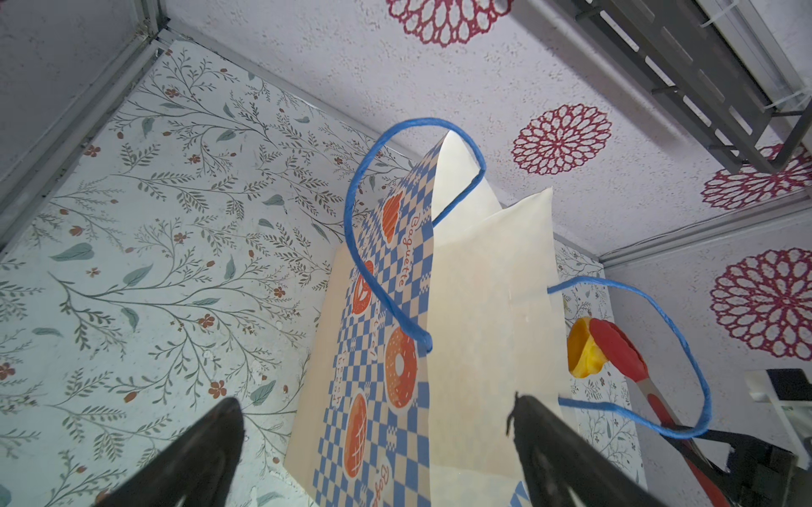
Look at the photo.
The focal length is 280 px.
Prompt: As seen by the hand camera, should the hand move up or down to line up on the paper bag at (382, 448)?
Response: down

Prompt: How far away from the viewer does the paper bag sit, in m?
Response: 0.172 m

